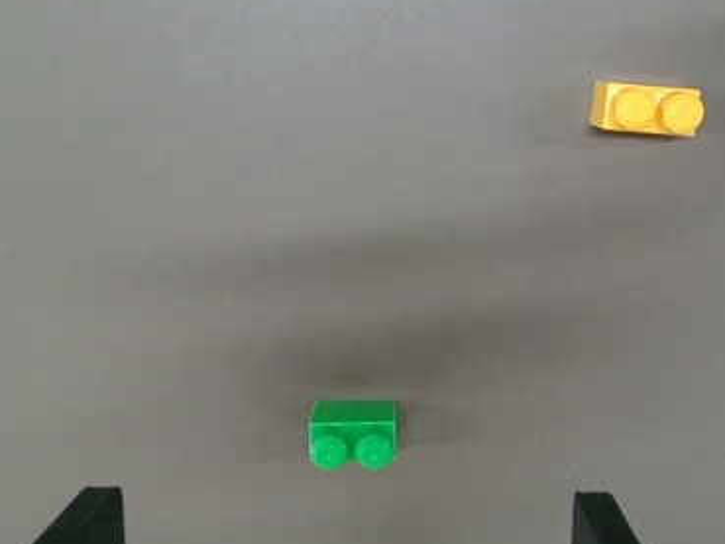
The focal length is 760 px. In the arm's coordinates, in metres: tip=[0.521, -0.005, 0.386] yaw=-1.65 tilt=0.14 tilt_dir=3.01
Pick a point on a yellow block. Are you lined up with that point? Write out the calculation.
Yellow block: pixel (625, 108)
Spot straight below the gripper: (387, 183)
Gap right in the picture ~ 0.155 m
Gap up in the picture ~ 0.053 m
Picture right, in the arm's axes = (cos(yaw), sin(yaw)) = (cos(-1.65), sin(-1.65)) = (-0.079, -0.997)
Picture up, in the arm's axes = (-sin(yaw), cos(yaw)) = (0.997, -0.079)
Move = gap right * picture right + gap up * picture up = 0.155 * (-0.079, -0.997) + 0.053 * (0.997, -0.079) = (0.041, -0.159) m
Goal = tip + move = (0.521, -0.005) + (0.041, -0.159) = (0.562, -0.164) m
Length of the move = sqrt(0.041**2 + (-0.159)**2) = 0.164 m
Lined up (within 0.02 m)? 0.164 >= 0.02, so no
